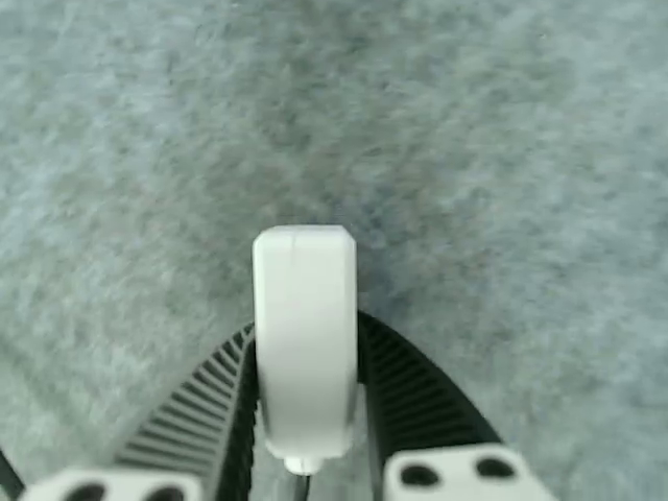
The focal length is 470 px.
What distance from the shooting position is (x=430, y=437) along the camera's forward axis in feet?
0.27

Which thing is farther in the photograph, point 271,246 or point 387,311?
point 387,311

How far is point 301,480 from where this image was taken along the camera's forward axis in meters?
0.13

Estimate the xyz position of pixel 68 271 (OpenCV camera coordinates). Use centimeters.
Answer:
(-7.4, 0.8, 13.8)

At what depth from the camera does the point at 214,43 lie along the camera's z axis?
123 mm

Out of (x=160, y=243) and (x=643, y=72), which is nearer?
(x=643, y=72)

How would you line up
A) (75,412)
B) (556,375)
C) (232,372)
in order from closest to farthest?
(232,372) → (556,375) → (75,412)

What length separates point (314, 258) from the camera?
10.2 cm

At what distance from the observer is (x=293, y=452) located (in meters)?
0.11

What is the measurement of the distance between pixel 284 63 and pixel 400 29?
29 mm

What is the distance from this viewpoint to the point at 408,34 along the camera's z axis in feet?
0.37

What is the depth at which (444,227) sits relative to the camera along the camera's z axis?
0.380 ft

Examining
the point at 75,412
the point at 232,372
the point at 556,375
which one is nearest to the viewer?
the point at 232,372

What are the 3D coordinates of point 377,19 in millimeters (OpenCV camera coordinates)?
(13, -54, 114)

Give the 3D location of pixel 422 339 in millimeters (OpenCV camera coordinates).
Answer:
(25, 24, 121)

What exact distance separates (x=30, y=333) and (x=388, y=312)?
106 millimetres

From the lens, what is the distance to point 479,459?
0.07 metres

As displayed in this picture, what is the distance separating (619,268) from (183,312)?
0.11 metres

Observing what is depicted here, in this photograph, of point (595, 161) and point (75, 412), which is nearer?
point (595, 161)

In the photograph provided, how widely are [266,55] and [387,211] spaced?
0.05 m

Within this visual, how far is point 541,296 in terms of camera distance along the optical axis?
11.8 centimetres

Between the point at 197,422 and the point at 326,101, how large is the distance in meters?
0.08
